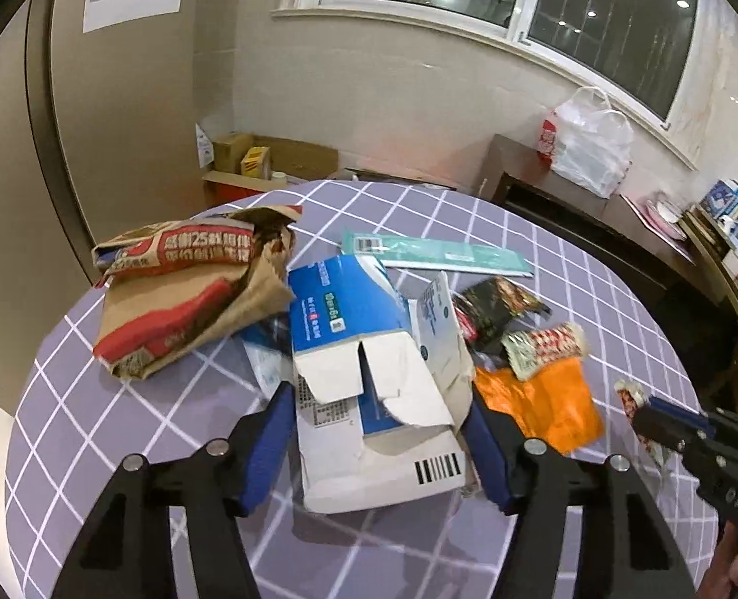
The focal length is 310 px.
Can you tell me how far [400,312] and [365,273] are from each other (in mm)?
27

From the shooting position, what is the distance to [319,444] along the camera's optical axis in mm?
96

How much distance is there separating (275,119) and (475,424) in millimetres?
1275

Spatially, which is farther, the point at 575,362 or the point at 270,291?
the point at 575,362

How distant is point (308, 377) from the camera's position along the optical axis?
0.11 meters

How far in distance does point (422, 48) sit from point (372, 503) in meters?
1.08

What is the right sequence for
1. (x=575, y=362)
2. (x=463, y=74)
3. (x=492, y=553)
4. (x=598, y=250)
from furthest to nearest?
1. (x=463, y=74)
2. (x=598, y=250)
3. (x=575, y=362)
4. (x=492, y=553)

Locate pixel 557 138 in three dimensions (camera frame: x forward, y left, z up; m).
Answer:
(0.657, -0.518, 0.454)

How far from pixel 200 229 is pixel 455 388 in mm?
126

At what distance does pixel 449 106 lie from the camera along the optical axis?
839 mm

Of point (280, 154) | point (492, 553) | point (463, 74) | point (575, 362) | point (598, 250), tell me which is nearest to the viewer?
point (492, 553)

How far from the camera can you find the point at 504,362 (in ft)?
0.53

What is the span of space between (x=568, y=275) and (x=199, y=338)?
0.29 metres

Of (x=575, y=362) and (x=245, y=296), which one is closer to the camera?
(x=245, y=296)

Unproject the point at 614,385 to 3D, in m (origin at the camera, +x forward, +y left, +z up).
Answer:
(0.168, -0.181, -0.062)

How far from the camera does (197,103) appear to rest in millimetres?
1025

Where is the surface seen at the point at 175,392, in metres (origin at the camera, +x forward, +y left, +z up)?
(0.125, 0.095, -0.045)

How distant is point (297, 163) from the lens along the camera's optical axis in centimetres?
113.1

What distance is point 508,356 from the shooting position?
15.9cm

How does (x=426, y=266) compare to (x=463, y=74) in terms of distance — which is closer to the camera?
(x=426, y=266)

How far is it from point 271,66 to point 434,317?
121.0cm

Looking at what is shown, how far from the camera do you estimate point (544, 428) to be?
0.14 meters

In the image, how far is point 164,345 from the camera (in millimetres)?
112
